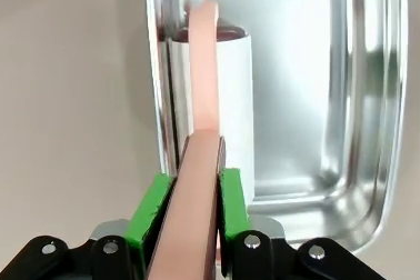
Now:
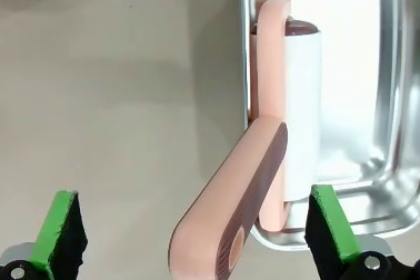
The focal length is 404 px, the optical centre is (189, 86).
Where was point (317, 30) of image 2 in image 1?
[244, 35]
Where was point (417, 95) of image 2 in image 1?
[371, 101]
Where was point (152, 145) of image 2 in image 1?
[90, 151]
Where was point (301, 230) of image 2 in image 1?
hidden
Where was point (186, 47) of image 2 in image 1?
[117, 52]
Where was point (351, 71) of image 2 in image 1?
[296, 77]
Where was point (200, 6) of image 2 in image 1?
[130, 10]
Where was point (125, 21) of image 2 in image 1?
[58, 28]
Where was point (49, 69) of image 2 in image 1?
out of view
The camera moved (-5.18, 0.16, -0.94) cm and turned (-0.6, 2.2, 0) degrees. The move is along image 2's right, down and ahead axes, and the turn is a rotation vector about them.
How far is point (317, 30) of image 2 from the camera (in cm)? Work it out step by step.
Match in image 1: (244, 35)
Lens distortion: too large to triangulate
Depth by eye ~ 21.4 cm
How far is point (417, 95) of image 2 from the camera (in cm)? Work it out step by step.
Match in image 1: (371, 101)
Lens distortion: too large to triangulate
Depth by eye ~ 23.9 cm
